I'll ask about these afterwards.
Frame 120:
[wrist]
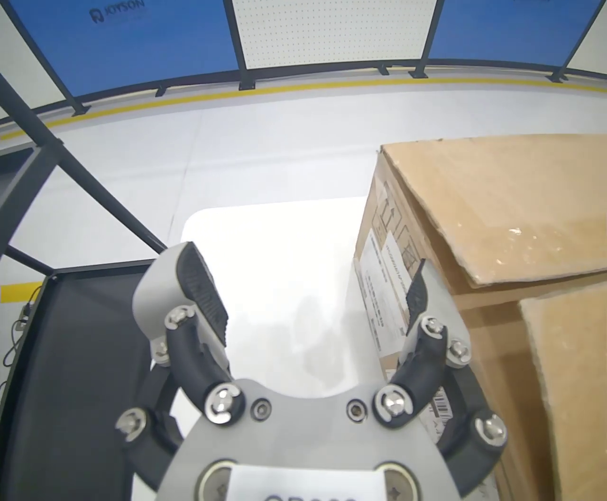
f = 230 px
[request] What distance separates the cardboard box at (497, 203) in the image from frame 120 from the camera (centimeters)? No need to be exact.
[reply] 11 centimetres.
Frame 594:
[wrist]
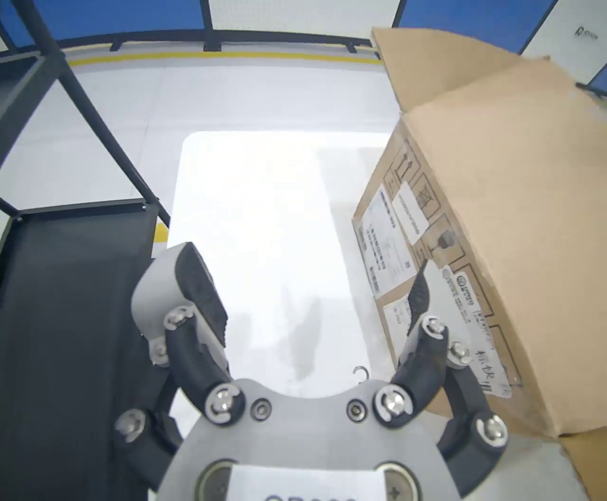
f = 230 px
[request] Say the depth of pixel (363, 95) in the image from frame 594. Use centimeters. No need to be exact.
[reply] 164 centimetres.
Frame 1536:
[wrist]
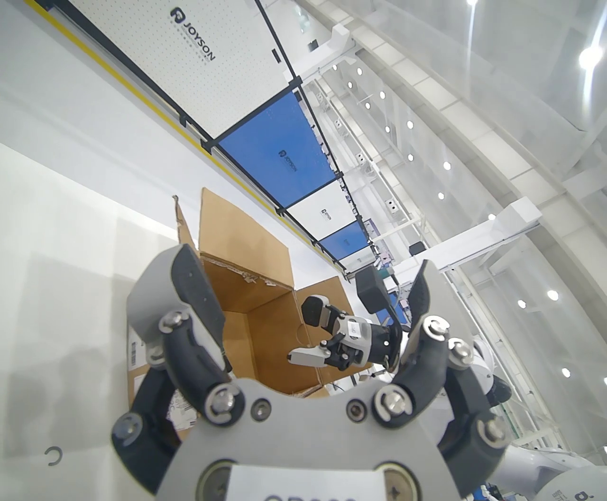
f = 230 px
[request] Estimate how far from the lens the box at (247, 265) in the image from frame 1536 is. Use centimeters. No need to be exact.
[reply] 42 centimetres.
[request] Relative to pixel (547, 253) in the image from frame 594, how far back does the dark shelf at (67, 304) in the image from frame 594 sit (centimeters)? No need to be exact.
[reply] 31 centimetres.
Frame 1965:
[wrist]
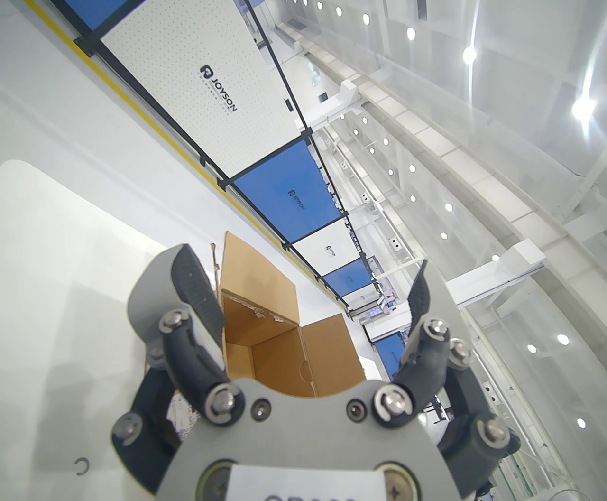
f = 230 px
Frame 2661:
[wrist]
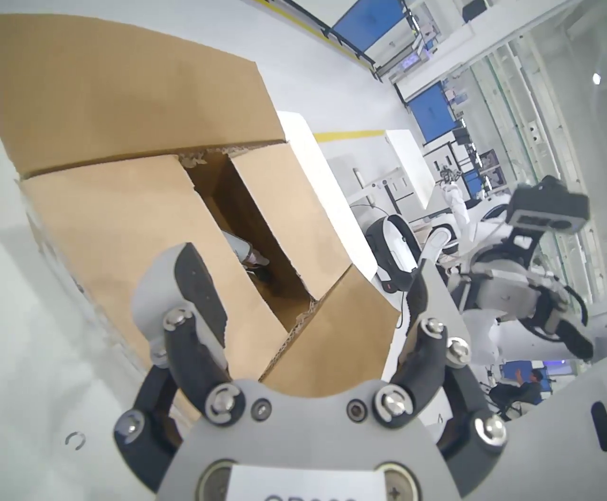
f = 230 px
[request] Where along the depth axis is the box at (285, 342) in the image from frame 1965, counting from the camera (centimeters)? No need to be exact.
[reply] 60 centimetres.
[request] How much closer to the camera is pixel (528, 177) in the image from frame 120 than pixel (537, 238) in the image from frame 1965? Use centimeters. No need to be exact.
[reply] 385 centimetres.
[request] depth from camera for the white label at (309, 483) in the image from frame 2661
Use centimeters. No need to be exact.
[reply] 5 centimetres.
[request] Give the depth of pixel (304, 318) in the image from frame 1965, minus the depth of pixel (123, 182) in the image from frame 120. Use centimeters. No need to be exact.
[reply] 176 centimetres.
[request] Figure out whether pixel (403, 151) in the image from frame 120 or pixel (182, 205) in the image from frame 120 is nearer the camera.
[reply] Pixel (403, 151) in the image from frame 120.
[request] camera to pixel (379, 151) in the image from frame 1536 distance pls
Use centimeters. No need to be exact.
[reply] 705 centimetres.
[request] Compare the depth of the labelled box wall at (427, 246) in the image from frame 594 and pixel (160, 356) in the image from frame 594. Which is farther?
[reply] The labelled box wall at (427, 246) in the image from frame 594.
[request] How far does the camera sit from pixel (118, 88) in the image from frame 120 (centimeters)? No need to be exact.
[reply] 178 centimetres.
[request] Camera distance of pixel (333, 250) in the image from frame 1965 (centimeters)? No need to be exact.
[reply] 405 centimetres.
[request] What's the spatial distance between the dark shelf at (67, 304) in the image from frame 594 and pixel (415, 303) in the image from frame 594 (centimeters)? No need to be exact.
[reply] 67 centimetres.
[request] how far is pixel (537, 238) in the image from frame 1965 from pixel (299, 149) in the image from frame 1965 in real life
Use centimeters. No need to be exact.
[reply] 471 centimetres.
